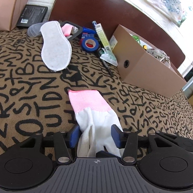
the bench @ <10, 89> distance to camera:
0.149 metres
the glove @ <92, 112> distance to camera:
0.157 metres
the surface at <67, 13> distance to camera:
0.348 metres
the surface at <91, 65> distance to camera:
0.300 metres
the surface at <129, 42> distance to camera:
0.319 metres
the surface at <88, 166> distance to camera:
0.053 metres
